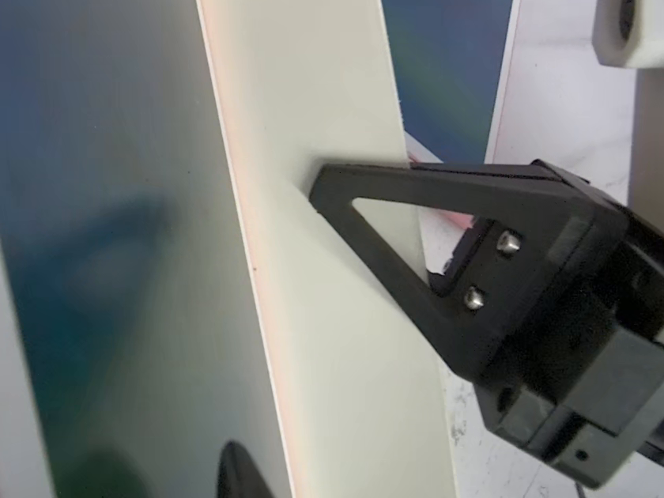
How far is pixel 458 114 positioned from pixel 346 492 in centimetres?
21.9

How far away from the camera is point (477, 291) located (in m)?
0.219

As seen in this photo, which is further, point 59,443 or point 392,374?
point 392,374

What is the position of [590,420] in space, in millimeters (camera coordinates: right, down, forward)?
(71, 46, 201)

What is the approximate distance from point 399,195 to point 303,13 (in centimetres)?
7.3

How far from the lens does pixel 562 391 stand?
200mm

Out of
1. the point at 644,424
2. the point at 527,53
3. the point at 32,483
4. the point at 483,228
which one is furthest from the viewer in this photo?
the point at 527,53

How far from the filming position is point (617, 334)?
190 millimetres

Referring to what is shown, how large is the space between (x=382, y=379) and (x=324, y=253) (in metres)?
0.052

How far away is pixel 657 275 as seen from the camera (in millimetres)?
197

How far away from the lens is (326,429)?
0.246 meters

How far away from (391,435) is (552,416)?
6.3 cm

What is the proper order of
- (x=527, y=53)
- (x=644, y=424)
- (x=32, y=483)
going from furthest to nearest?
(x=527, y=53) > (x=644, y=424) > (x=32, y=483)

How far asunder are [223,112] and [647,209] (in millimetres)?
150

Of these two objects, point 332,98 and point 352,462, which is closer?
point 332,98

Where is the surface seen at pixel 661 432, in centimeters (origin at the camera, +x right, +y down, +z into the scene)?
(9.5, 5.1, 21.7)

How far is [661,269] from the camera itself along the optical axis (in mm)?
199

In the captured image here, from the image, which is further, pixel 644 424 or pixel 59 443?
pixel 644 424

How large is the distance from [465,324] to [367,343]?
0.038 metres

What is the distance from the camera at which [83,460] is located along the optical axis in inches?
2.51

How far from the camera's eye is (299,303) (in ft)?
0.772

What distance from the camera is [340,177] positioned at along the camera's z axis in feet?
0.701

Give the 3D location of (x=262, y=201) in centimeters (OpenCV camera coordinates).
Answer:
(-2.9, -1.8, 22.5)
